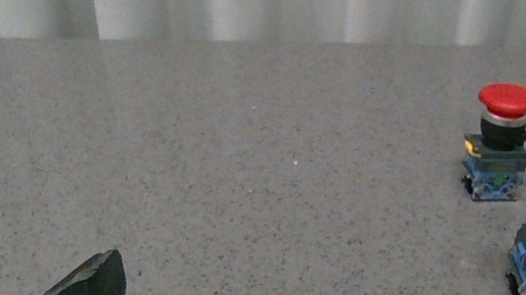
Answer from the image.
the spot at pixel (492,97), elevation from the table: 2.9 in
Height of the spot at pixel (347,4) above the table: 1.9 in
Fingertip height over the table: 6.0 in
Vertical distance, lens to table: 8.7 in
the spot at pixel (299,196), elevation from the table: 0.0 in
